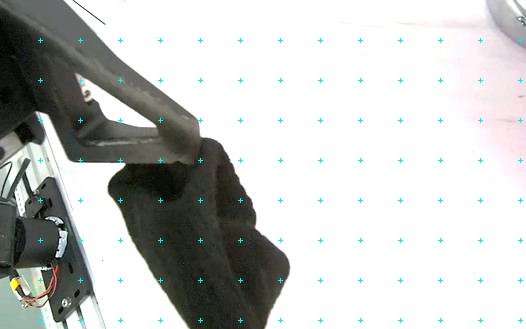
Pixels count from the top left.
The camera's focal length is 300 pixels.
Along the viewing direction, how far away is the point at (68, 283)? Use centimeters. 39.7 cm
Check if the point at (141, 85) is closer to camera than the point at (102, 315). yes
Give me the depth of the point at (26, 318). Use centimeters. 42.3 cm
